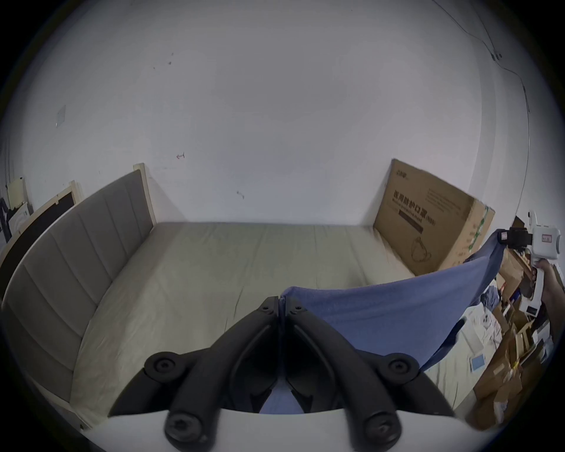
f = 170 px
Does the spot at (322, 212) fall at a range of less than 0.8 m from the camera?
nope

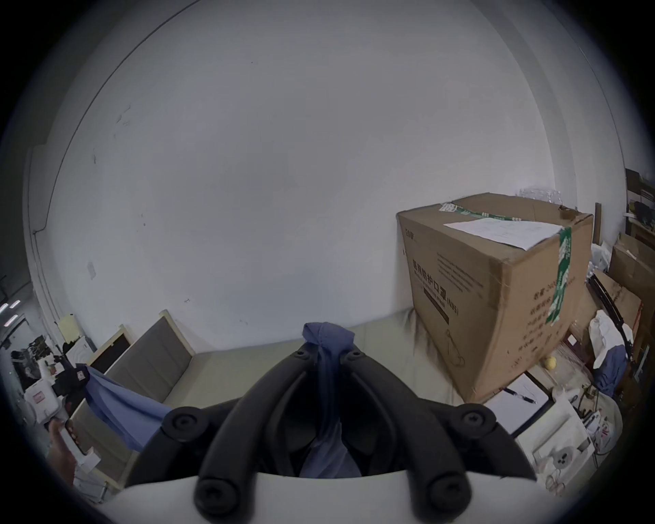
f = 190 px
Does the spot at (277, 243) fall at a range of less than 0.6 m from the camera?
nope

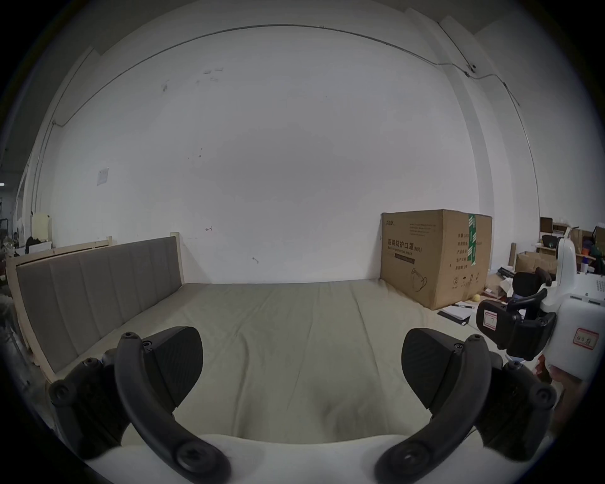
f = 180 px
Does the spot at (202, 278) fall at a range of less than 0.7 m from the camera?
nope

